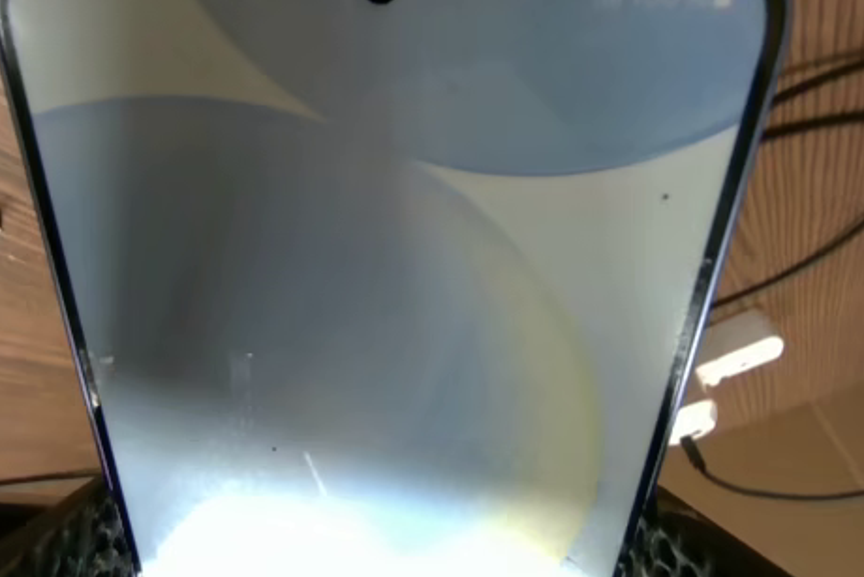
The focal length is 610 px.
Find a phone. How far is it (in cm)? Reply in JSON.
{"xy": [389, 158], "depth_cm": 6.4}
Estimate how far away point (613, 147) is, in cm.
6.3
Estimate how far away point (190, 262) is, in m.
0.070
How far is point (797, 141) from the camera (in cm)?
26.0
